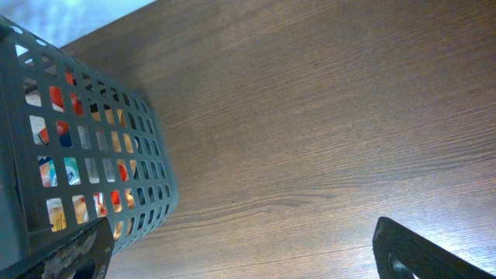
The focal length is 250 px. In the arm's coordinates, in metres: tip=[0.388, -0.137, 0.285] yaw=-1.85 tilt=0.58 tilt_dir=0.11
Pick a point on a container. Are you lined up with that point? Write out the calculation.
Container: pixel (77, 139)
Spot straight below the gripper: (293, 181)
Gap right in the image ≈ -0.190 m
Gap up in the image ≈ 0.046 m
Image right, in the arm's axes = (cos(yaw), sin(yaw)) = (cos(-1.85), sin(-1.85)) = (-0.276, -0.961)
Image up, in the arm's axes = (-sin(yaw), cos(yaw)) = (0.961, -0.276)
Move = gap right × image right + gap up × image up = -0.190 × (-0.276, -0.961) + 0.046 × (0.961, -0.276) = (0.097, 0.170) m
Target = tip + move = (0.388, -0.137) + (0.097, 0.170) = (0.485, 0.033) m
Distance to move = √(0.097² + 0.170²) = 0.196 m
Lined up (within 0.02 m)? 0.196 ≥ 0.02, so no
